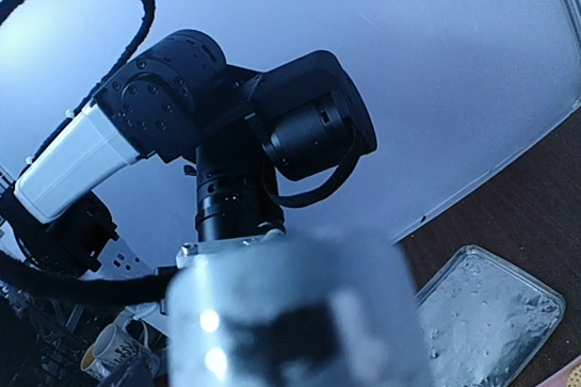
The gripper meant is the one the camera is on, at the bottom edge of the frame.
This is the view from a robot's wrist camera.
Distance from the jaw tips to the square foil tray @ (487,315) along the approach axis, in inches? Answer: 7.8 in
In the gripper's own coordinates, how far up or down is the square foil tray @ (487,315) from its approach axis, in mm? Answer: down by 203 mm
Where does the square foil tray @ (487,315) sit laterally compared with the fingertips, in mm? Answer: right by 282 mm
